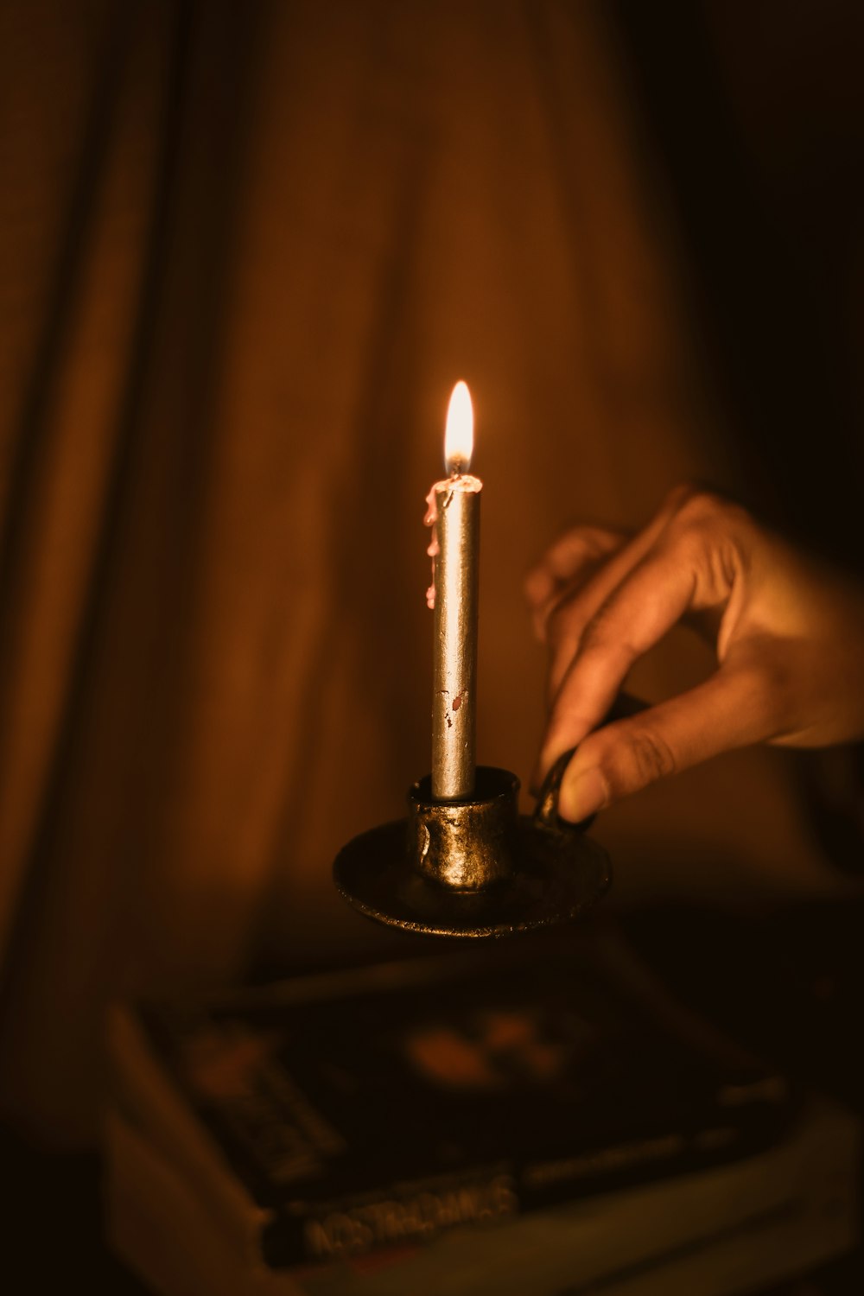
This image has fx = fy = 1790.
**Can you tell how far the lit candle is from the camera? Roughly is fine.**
About 52 centimetres.

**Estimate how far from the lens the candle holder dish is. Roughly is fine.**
About 55 centimetres.

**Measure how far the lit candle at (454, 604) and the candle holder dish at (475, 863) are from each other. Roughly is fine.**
About 8 centimetres.

